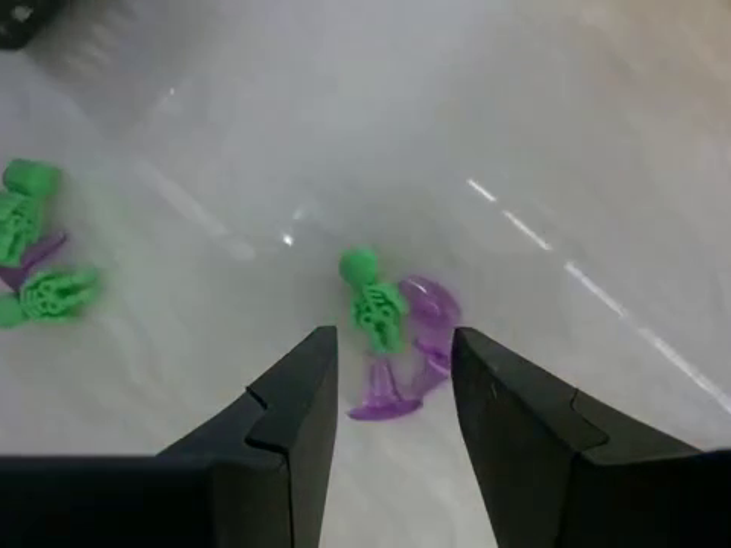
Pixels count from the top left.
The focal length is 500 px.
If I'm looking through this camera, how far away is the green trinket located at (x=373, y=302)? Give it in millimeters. about 155 millimeters
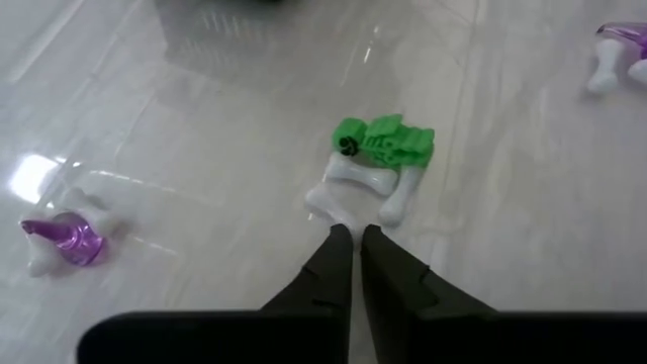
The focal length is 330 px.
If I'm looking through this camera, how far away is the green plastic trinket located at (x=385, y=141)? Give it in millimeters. about 105 millimeters
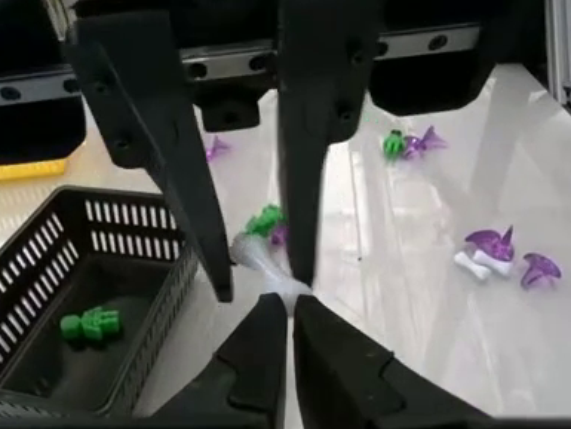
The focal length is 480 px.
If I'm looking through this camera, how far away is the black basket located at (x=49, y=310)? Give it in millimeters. about 293 millimeters
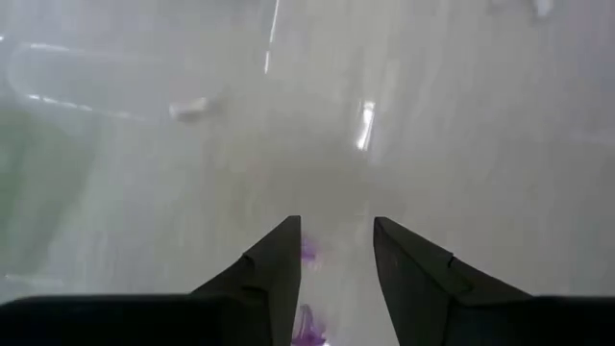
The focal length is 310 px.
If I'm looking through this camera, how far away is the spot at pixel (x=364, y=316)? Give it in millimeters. about 196 millimeters
